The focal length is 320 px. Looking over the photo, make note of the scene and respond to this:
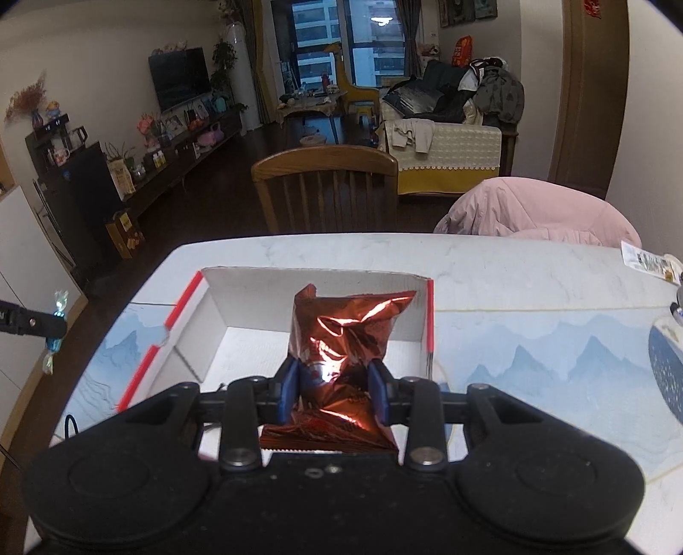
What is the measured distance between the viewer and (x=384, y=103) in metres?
2.253

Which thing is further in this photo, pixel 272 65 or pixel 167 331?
pixel 272 65

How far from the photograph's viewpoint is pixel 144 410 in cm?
7.1

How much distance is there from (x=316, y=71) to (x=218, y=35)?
5.438 ft

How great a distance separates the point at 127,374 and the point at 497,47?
2.657 m

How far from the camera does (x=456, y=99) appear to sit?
5.708 ft

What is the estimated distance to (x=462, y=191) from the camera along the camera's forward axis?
6.104 ft

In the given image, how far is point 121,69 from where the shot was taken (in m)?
1.980

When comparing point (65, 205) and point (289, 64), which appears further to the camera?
point (289, 64)

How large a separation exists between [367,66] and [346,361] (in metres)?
5.102

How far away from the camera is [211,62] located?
337.8 centimetres

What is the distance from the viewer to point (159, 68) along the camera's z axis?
248.6cm

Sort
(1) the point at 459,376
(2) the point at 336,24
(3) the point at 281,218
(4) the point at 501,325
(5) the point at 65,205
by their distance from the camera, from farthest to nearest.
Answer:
(2) the point at 336,24 > (5) the point at 65,205 > (3) the point at 281,218 > (4) the point at 501,325 > (1) the point at 459,376

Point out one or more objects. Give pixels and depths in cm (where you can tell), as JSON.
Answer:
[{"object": "red snack bag", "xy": [342, 342], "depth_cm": 13.4}, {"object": "box", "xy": [319, 282]}]

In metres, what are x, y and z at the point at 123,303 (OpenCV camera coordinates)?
(-1.343, 0.080, 1.713)

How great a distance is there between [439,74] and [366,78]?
181.5 centimetres

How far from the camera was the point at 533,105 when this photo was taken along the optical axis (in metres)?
1.451

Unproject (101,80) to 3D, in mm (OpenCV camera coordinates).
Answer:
(-2084, -1890, 1787)
